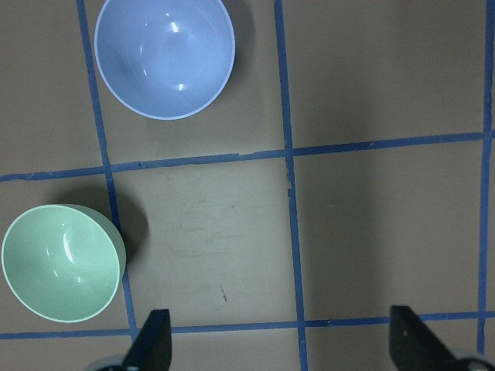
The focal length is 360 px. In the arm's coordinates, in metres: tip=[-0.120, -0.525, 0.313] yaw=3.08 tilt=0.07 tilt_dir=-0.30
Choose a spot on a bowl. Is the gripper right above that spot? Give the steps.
Bowl: at (165, 52)
Where the gripper would land: (276, 207)
Error right in the image ≈ -0.132 m
Error up in the image ≈ 0.195 m
Image right, in the arm's axes = (cos(yaw), sin(yaw)) = (cos(3.08), sin(3.08)) = (-0.998, 0.062)
Image up, in the arm's axes = (-sin(yaw), cos(yaw)) = (-0.062, -0.998)
Move = error right * image right + error up * image up = -0.132 * (-0.998, 0.062) + 0.195 * (-0.062, -0.998) = (0.120, -0.203) m
Target = tip + move = (-0.120, -0.525) + (0.120, -0.203) = (0.000, -0.728) m
Distance to move = sqrt(0.120^2 + (-0.203)^2) = 0.236 m
Lined up (within 0.02 m)? 0.236 >= 0.02, so no
